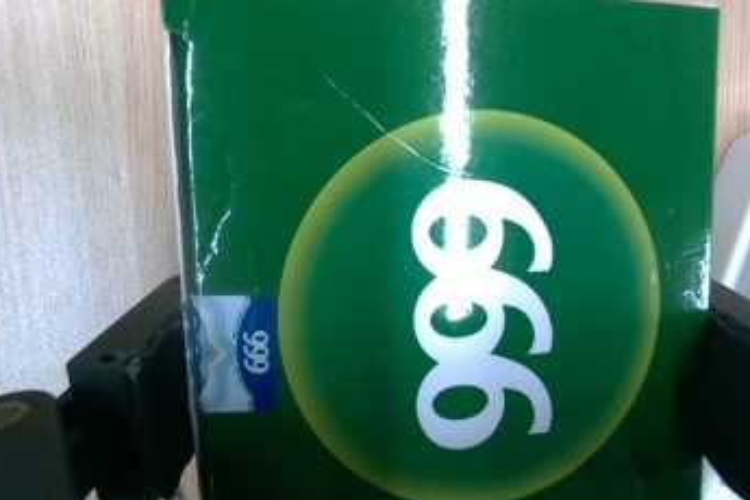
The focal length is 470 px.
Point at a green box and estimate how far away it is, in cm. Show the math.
Position in the image: (444, 151)
Opposite edges: (185, 260), (707, 260)
Apparent span = 707 − 185 = 522 px
Actual span ≈ 6.5 cm
Depth = focal length × actual span / apparent span = 470 × 6.5 / 522 = 5.9 cm
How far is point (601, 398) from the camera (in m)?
0.061
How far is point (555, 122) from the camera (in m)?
0.056
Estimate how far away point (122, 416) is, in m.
0.063
